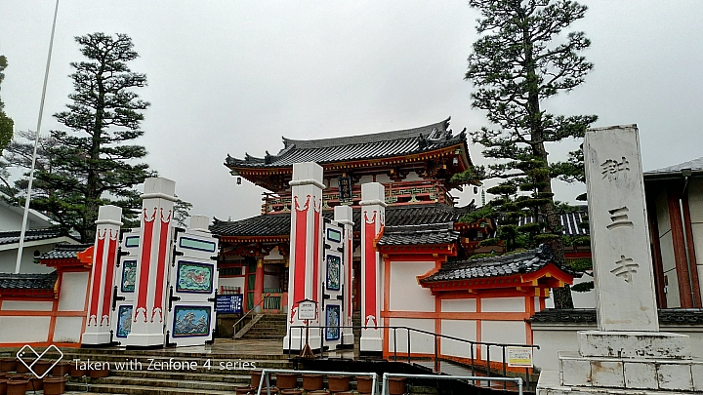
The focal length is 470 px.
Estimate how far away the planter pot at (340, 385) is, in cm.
781.6
